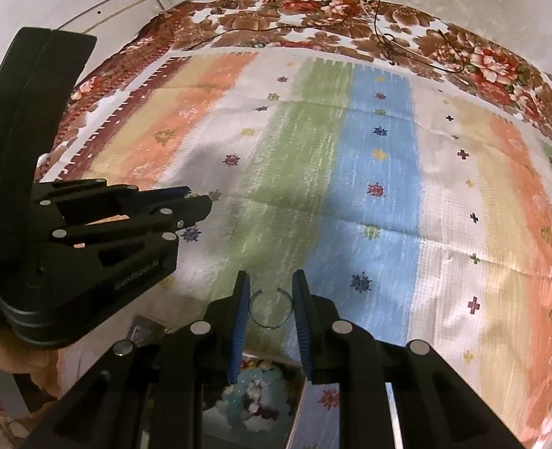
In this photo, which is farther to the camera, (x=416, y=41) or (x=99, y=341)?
(x=416, y=41)

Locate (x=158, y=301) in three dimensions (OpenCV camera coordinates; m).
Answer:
(-0.123, 0.081, 0.239)

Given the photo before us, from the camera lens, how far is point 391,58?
479mm

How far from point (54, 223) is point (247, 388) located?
0.19m

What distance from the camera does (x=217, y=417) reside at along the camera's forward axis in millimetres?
179

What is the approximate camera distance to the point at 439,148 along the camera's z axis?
32.2cm

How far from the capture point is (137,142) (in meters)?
0.37

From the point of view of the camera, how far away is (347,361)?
0.210 feet

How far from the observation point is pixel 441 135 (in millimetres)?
338

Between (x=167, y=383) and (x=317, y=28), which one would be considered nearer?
(x=167, y=383)

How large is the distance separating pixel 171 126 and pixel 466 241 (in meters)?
0.46

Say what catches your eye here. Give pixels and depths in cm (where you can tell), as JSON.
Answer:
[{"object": "open jewelry box", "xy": [256, 411], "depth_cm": 18.1}, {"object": "thin silver open ring", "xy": [271, 309]}]

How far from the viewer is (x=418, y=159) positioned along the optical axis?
31.1 cm

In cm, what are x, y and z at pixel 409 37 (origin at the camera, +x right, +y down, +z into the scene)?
(39.4, -54.3, 52.4)

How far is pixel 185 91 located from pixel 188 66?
136 millimetres

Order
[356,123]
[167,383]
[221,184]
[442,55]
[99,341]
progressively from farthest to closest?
[442,55] → [356,123] → [221,184] → [99,341] → [167,383]

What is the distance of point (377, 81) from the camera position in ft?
1.39

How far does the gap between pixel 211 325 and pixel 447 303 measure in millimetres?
250
